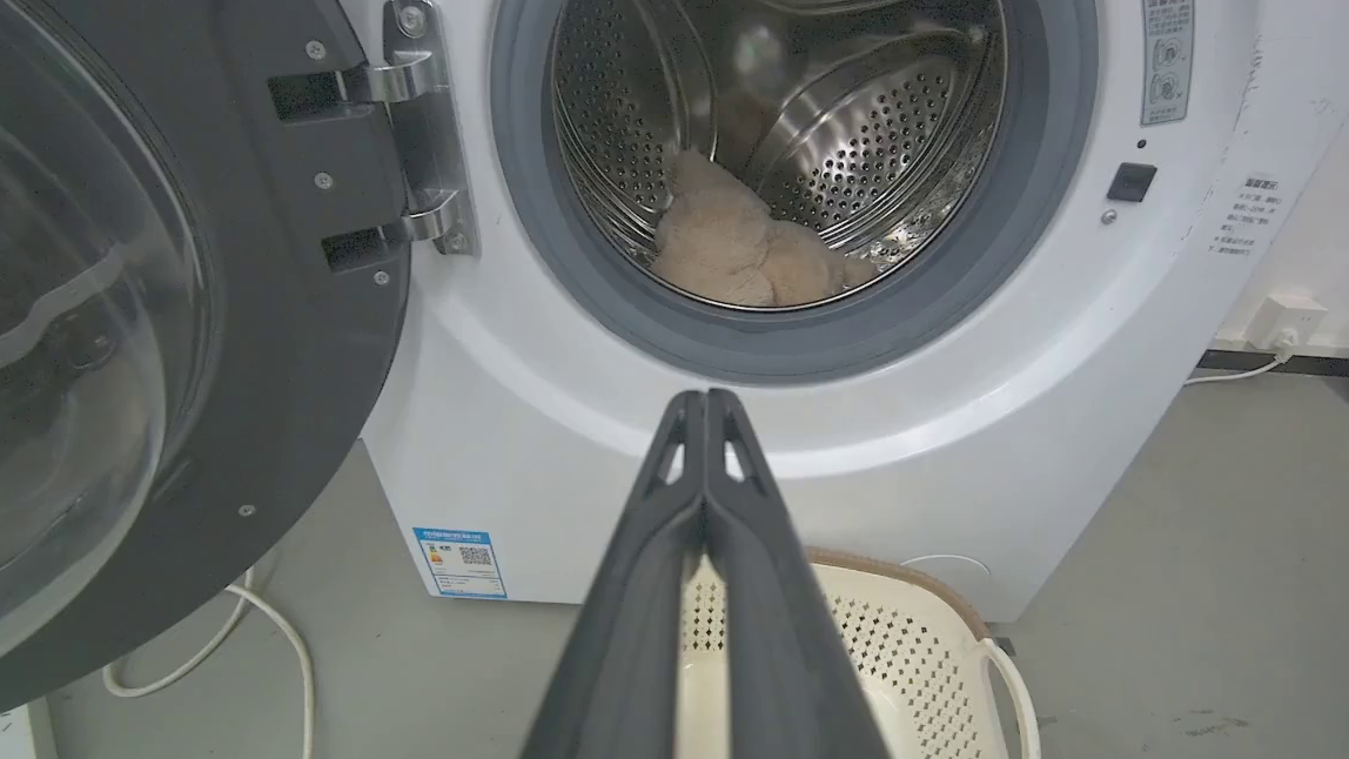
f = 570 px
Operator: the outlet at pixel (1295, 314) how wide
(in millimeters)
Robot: 101
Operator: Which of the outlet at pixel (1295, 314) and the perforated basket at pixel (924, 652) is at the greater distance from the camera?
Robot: outlet
